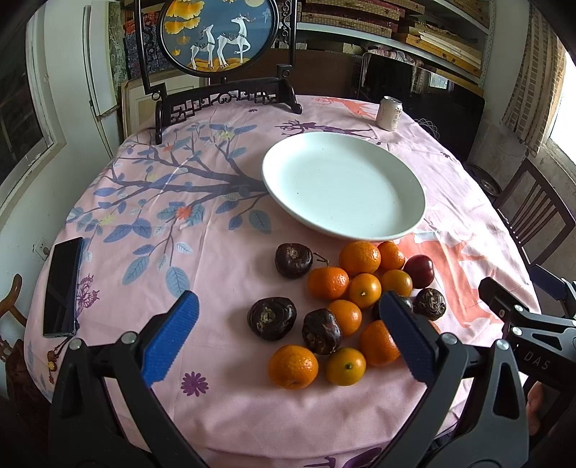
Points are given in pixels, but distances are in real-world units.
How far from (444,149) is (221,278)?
0.619m

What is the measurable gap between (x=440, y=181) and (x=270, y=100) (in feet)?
1.618

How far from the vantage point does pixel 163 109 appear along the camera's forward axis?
17.02 inches

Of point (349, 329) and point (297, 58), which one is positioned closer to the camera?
point (349, 329)

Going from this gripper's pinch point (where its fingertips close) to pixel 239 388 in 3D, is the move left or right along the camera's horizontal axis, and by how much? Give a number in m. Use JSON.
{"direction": "left", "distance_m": 0.042}

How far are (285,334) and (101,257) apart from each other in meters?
0.267

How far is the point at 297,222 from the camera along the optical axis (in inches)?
11.20

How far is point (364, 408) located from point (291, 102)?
0.654m

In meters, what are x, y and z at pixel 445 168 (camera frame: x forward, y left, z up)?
(0.413, -0.373, 0.141)

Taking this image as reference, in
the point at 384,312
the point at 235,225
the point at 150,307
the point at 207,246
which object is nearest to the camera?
the point at 384,312

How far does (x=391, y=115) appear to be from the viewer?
19.16 inches

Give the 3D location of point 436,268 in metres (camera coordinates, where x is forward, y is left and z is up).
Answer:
(0.243, -0.197, -0.054)

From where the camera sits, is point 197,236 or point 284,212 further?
point 284,212

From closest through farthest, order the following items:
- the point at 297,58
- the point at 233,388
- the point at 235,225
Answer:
the point at 233,388 < the point at 235,225 < the point at 297,58

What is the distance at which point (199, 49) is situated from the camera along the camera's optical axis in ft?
1.193

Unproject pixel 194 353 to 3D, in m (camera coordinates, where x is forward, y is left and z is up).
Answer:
(0.171, 0.088, -0.118)

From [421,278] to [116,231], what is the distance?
0.409 m

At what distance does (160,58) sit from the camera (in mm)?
894

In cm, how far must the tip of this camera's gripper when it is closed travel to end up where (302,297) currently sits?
9.7

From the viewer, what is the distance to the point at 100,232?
253 mm

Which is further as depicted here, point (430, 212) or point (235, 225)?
point (430, 212)

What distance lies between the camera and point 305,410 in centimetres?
14.2

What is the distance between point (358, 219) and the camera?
289 millimetres

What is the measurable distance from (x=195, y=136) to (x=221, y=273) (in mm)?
356

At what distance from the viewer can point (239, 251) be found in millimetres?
252

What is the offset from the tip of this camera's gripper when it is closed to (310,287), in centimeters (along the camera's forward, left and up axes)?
(7.6, -2.1, -2.2)

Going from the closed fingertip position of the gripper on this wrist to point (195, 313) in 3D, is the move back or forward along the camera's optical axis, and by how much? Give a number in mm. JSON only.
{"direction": "back", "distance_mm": 25}
